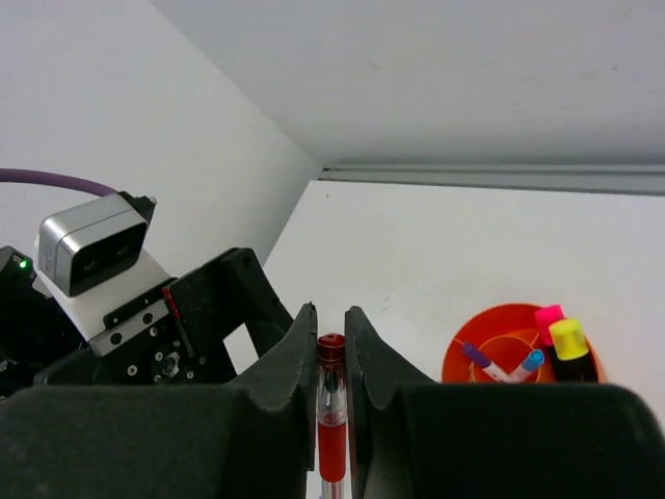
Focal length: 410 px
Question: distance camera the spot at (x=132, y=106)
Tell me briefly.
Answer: It's 75.7 cm away.

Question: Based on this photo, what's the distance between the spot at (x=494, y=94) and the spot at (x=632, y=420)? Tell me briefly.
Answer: Straight line: 60.9 cm.

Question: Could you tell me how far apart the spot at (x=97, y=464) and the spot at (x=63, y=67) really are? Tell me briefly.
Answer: It comes to 85.0 cm.

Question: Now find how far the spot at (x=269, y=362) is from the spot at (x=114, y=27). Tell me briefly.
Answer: About 84.7 cm.

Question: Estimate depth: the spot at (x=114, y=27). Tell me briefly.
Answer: I'd estimate 71.6 cm.

